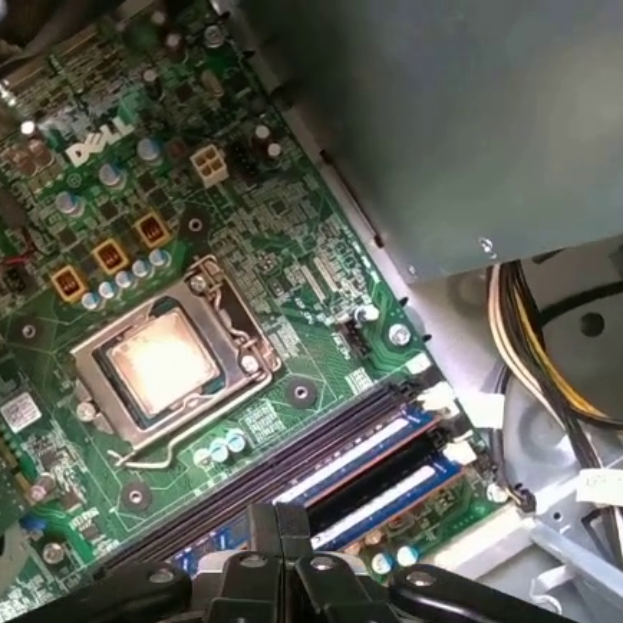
Query: Judging from the image, how far is the green motherboard @ (79,388) from the processor socket @ (188,350) in cm? Reply in plain English.
Result: ~4.4 cm
Query: The processor socket @ (188,350) width in cm? Reply in plain English.
Result: roughly 4.7 cm
Query: Tell me the actual length of the processor socket @ (188,350). Answer in cm. Reply in plain English.
Result: My estimate is 6.8 cm.
Query: In this picture, how far from the camera is the processor socket @ (188,350) in cm? Reply in plain English.
Result: Roughly 21.1 cm.
Query: Quick one: depth of the green motherboard in cm? Reply in plain English.
Result: 21.4 cm from the camera.
